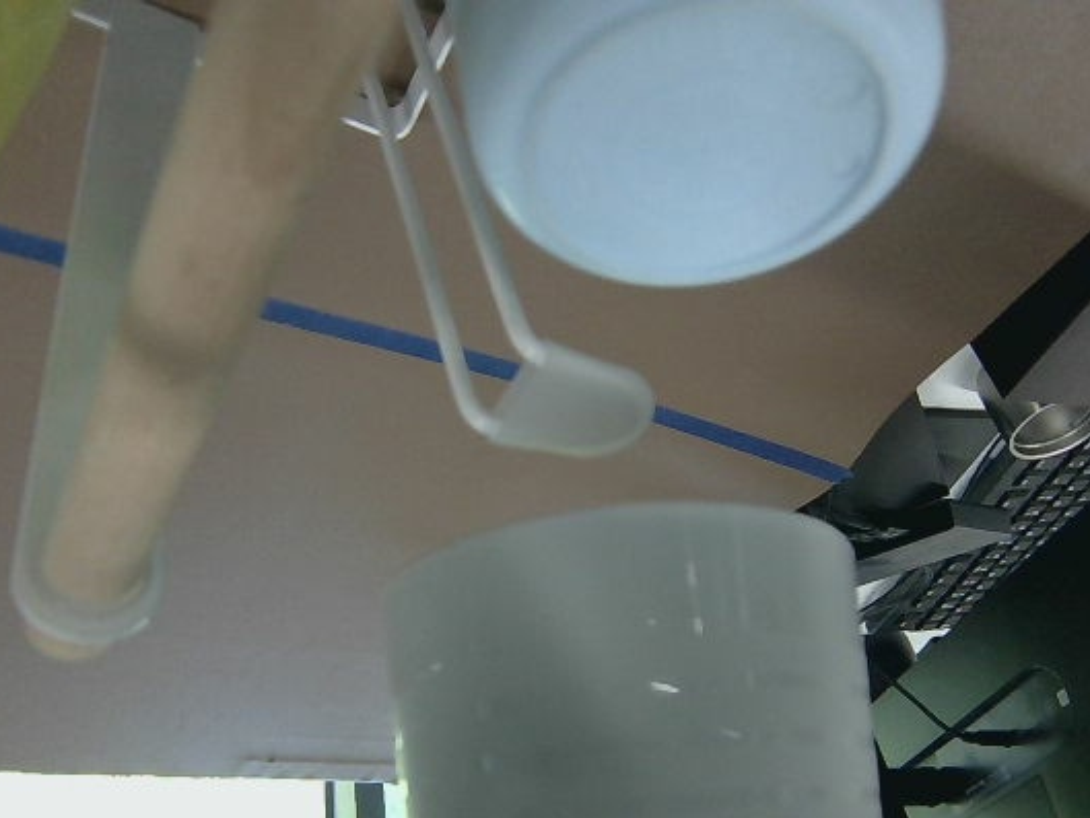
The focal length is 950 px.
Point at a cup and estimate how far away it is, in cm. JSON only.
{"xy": [639, 757], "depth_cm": 10.3}
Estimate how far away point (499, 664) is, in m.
0.109
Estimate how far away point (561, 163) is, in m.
0.116
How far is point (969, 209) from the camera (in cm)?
34.1
